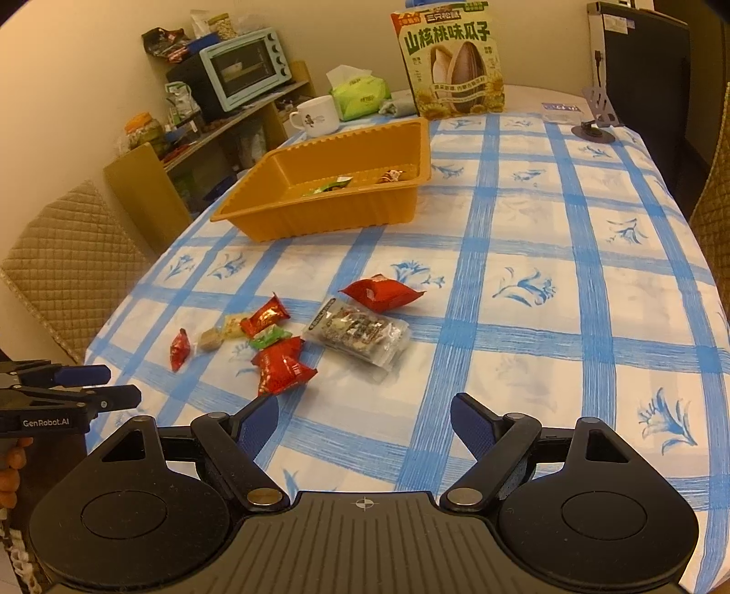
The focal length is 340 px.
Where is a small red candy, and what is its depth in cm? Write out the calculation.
Pixel: (381, 294)
Edges: (375, 311), (387, 278)
Size in the image = sqrt((387 - 375)^2 + (311 - 278)^2) = 35 px
Actual size ≈ 3.0 cm
Depth = focal length * actual size / size in the image = 340 * 3.0 / 35 = 29.1 cm
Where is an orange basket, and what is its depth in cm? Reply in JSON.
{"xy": [393, 143], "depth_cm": 47.0}
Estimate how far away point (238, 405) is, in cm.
27.6
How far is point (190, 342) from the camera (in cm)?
34.8
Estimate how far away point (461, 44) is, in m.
0.48
